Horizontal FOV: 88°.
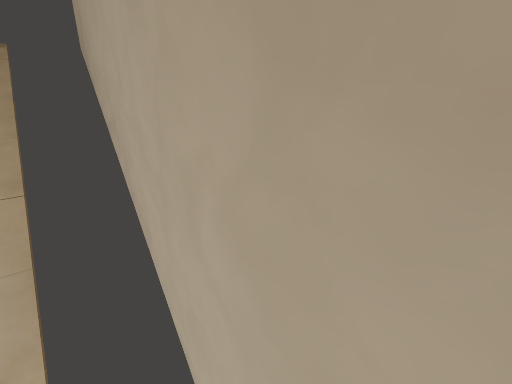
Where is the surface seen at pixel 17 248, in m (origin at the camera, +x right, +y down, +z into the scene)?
(-1.550, 0.367, 1.709)

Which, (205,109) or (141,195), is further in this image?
(141,195)

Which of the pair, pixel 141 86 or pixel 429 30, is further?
pixel 141 86

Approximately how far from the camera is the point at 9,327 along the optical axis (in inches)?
57.75

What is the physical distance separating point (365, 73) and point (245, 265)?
486mm

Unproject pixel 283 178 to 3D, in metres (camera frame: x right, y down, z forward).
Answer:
(0.046, -0.022, 0.438)

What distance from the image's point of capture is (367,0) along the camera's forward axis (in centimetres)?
26.3

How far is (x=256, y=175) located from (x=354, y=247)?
0.23 m

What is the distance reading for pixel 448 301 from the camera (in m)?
0.26

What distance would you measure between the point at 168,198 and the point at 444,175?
3.430 feet

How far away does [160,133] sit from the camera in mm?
1012

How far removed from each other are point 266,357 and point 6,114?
2.96m

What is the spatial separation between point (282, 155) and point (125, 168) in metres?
2.00

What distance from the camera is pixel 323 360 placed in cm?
45.4

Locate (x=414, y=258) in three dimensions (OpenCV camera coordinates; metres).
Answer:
(0.169, 0.071, 0.280)

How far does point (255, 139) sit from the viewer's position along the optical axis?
0.48 metres

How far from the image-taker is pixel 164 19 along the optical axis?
726 millimetres

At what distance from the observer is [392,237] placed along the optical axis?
0.30 m

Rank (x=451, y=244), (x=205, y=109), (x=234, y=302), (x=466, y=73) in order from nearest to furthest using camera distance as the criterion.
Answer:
(x=466, y=73) → (x=451, y=244) → (x=205, y=109) → (x=234, y=302)

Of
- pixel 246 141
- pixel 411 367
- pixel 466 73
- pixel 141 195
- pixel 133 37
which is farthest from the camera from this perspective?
pixel 141 195

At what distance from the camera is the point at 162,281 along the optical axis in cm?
176.6

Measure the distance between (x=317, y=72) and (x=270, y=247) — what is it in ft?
1.06

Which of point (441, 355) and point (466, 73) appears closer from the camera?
point (466, 73)
